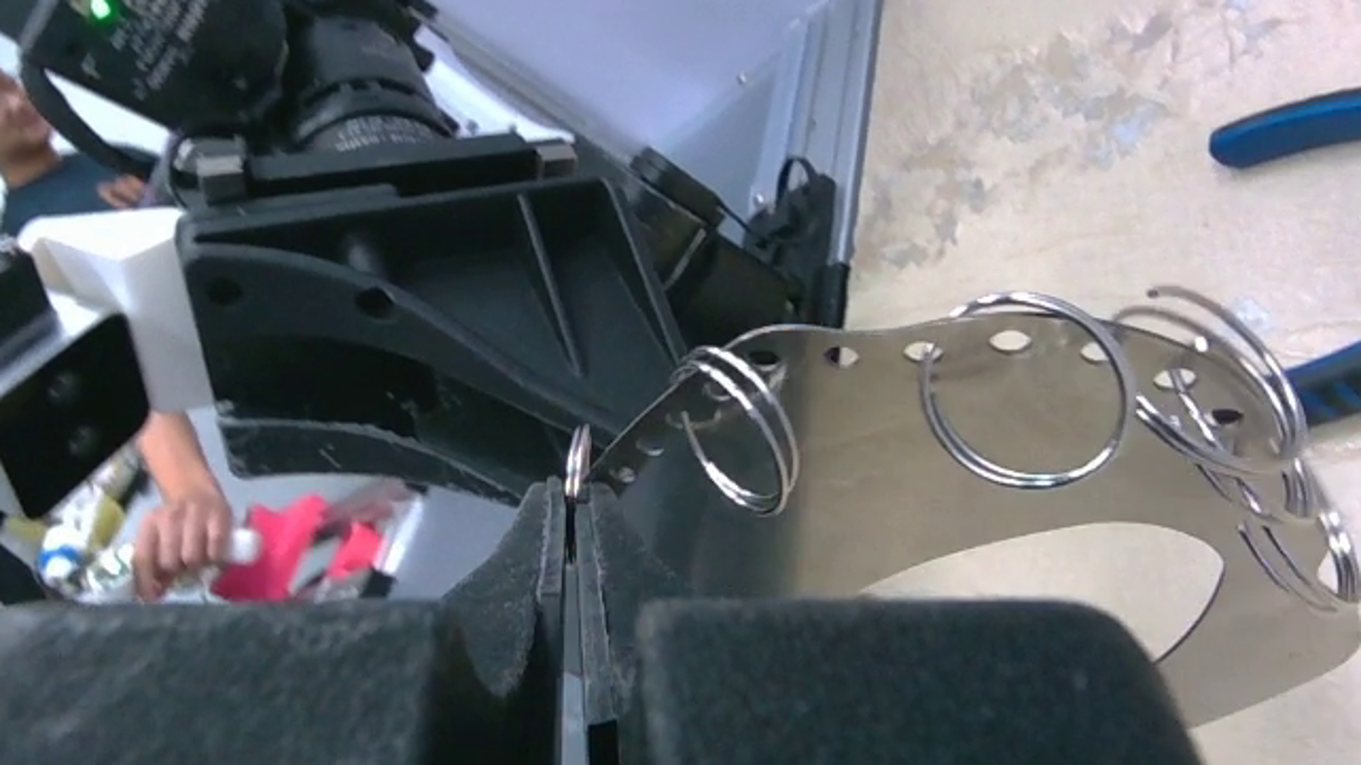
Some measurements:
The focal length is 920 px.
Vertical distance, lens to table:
269mm.
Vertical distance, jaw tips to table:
209mm.
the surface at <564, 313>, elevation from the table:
202mm.
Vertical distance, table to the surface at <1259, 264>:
0mm.
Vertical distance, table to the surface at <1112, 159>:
0mm.
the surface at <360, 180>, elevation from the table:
252mm.
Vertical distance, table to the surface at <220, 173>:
279mm.
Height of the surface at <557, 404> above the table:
199mm.
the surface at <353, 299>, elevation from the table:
242mm.
